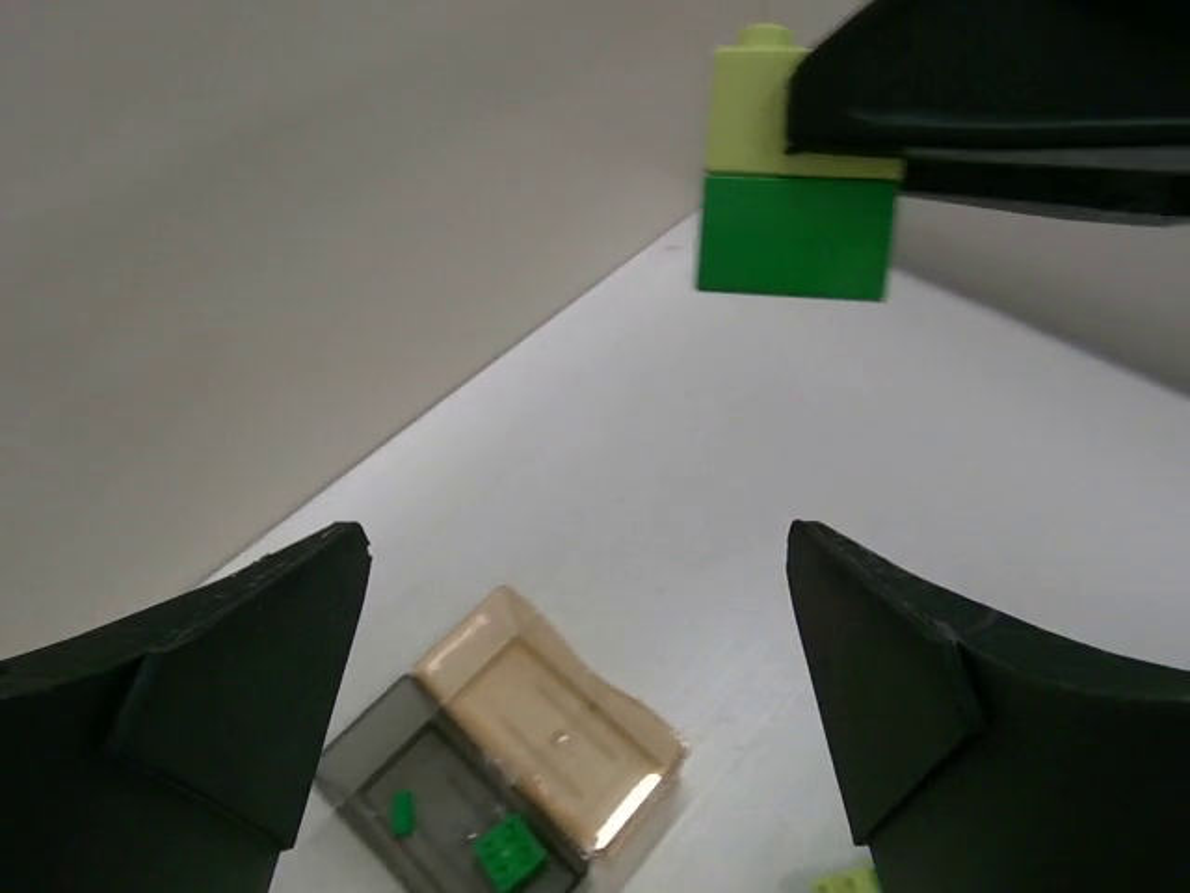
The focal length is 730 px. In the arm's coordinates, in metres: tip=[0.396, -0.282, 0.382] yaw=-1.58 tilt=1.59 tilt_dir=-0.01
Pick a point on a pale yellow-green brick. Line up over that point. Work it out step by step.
Pale yellow-green brick: at (750, 82)
Going straight down, the gripper lands at: (637, 881)
Offset right in the image ≈ 0.037 m
Offset up in the image ≈ 0.037 m
Image right, in the arm's axes = (cos(yaw), sin(yaw)) = (cos(-1.58), sin(-1.58)) = (-0.009, -1.000)
Image up, in the arm's axes = (-sin(yaw), cos(yaw)) = (1.000, -0.009)
Move = offset right × image right + offset up × image up = 0.037 × (-0.009, -1.000) + 0.037 × (1.000, -0.009) = (0.037, -0.037) m
New position = tip + move = (0.396, -0.282) + (0.037, -0.037) = (0.433, -0.319) m
Distance to move = √(0.037² + (-0.037)²) = 0.052 m
Lined up to begin with (within 0.02 m)? 0.052 ≥ 0.02, so no
